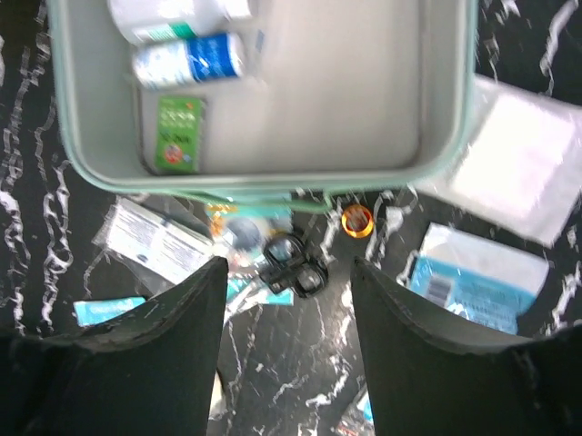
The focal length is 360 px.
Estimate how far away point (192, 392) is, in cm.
9.5
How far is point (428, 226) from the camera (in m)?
0.29
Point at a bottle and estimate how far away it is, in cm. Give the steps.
Pixel: (211, 58)
Opposite edges: (134, 69), (244, 53)
Size in the image = √((244 − 134)² + (69 − 53)²) = 111 px
True size ≈ 8.5 cm
Depth = focal length × true size ÷ size in the image = 360 × 8.5 ÷ 111 = 27.6 cm
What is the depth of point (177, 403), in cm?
8.3
